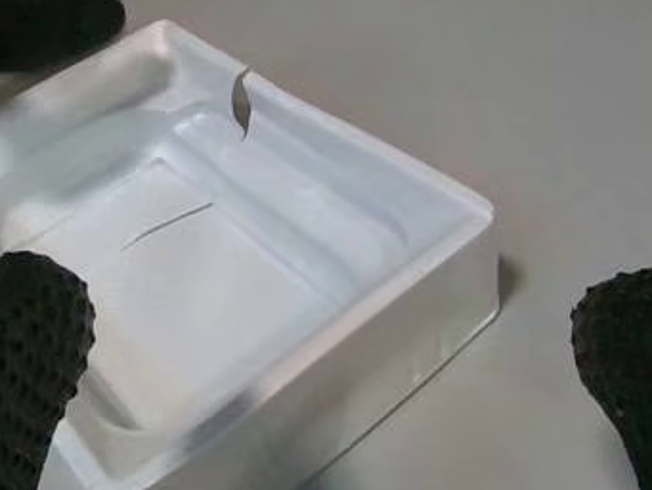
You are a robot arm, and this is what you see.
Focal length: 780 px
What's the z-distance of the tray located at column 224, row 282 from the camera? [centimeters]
Approx. 20.9 cm.
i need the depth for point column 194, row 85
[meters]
Approx. 0.248 m.
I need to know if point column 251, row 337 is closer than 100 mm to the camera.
No.
